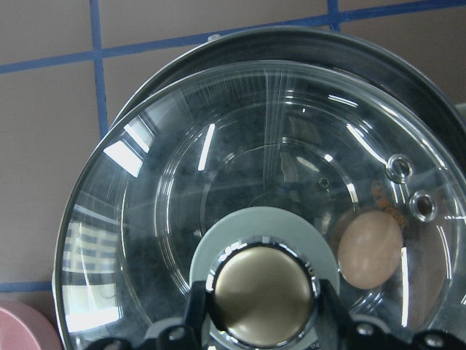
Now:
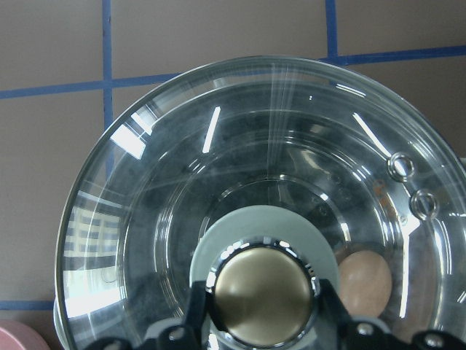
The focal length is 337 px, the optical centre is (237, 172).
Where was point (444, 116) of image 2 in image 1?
[452, 70]
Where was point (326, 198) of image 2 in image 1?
[330, 159]
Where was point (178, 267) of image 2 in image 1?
[178, 232]
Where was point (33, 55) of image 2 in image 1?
[18, 28]
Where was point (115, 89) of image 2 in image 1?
[106, 59]
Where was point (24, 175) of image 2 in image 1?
[17, 154]
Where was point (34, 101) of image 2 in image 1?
[22, 77]
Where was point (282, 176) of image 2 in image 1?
[284, 138]
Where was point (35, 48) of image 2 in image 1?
[20, 20]
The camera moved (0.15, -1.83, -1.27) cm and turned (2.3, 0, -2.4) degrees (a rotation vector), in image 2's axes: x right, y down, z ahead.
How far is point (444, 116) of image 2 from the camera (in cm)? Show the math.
In image 1: (452, 70)
Lens distortion: small
Without the rotation = (452, 70) rotated by (-2.3, 0, 2.4) degrees = (453, 94)
Disparity in y = 94 - 116 = -22 px
Pixels from centre = 94 - 172 = -78 px
Depth = (focal length * move down - pixels from centre * move ahead) / disparity = (337 * (-1.83) - (-78) * (-1.27)) / (-22) = (-616.71 - 99.06) / (-22) = -715.77 / (-22) = 32.5 cm
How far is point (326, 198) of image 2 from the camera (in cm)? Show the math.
In image 1: (330, 159)
Lens distortion: small
Without the rotation = (330, 159) rotated by (-2.3, 0, 2.4) degrees = (330, 176)
Disparity in y = 176 - 198 = -22 px
Pixels from centre = 176 - 172 = 4 px
Depth = (focal length * move down - pixels from centre * move ahead) / disparity = (337 * (-1.83) - 4 * (-1.27)) / (-22) = (-616.71 - (-5.08)) / (-22) = -611.63 / (-22) = 27.8 cm
